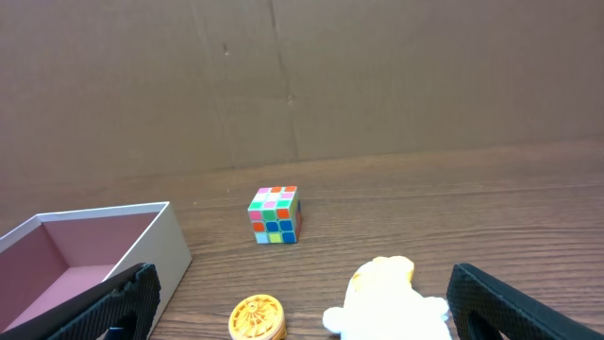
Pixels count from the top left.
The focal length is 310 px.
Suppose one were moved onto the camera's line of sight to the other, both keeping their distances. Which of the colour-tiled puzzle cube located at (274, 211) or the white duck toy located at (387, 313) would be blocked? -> The colour-tiled puzzle cube
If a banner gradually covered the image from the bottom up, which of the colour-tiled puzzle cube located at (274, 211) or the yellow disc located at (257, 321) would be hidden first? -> The yellow disc
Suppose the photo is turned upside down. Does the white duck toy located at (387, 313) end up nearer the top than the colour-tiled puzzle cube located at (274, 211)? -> Yes
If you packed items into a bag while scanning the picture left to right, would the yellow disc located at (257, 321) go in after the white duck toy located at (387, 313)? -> No
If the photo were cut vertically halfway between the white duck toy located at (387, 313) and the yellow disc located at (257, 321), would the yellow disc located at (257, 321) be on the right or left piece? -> Left
